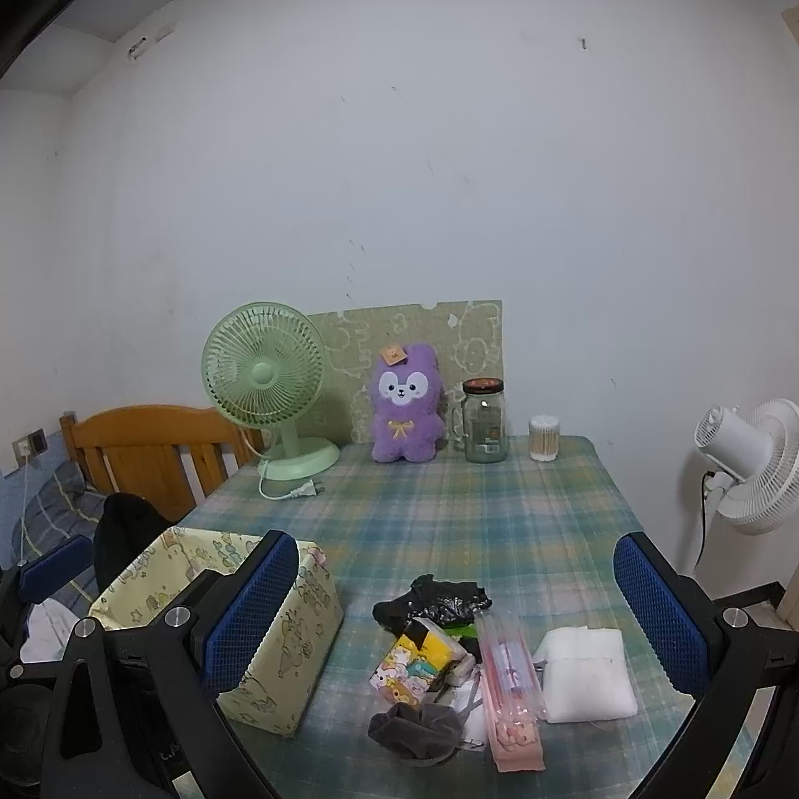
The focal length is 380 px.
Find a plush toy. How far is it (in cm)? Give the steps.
Pixel: (404, 392)
Opposite edges: (373, 404), (438, 401)
Size in the image = √((438 − 373)² + (404 − 401)²) = 65 px
Actual size ≈ 12.1 cm
Depth = focal length × actual size / size in the image = 380 × 12.1 / 65 = 70.7 cm
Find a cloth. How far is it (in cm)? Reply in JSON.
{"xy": [587, 683], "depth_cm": 22.9}
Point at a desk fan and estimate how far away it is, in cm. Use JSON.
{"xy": [264, 362], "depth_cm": 54.0}
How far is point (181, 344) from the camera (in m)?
0.738
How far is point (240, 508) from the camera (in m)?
0.554
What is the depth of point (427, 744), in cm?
17.9
